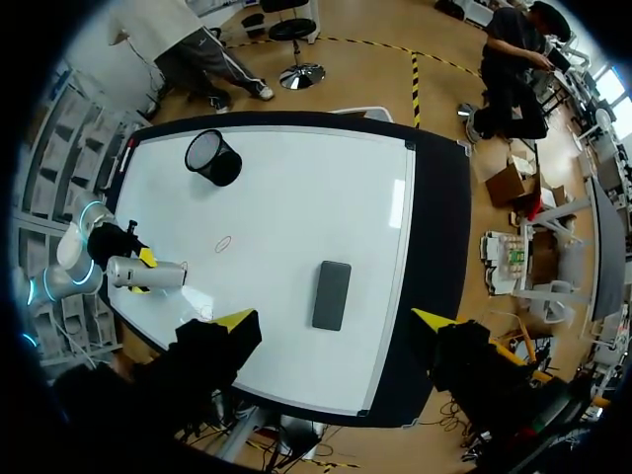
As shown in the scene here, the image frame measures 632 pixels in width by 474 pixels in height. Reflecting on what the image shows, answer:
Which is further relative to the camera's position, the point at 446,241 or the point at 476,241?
the point at 476,241

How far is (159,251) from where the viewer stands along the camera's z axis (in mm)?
391

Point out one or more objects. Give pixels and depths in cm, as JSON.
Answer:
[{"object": "eraser", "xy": [332, 293], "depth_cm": 31.9}]

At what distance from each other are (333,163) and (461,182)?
277mm

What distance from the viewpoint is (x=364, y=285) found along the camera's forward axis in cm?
35.4

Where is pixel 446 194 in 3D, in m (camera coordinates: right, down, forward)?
(0.238, -0.089, 0.366)

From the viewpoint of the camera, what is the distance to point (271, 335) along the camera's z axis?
35.3 cm

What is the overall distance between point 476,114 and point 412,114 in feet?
1.674

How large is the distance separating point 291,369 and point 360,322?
168mm

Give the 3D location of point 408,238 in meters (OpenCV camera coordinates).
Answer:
(0.144, 0.001, 0.359)

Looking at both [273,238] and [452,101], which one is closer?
[273,238]

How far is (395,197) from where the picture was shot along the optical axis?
14.56 inches

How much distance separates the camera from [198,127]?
428 millimetres

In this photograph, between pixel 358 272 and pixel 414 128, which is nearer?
pixel 358 272

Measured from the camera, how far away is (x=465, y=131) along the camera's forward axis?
1.189 m

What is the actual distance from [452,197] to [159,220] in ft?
2.256

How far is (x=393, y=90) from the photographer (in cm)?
126.2

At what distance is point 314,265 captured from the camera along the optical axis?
36.4 centimetres
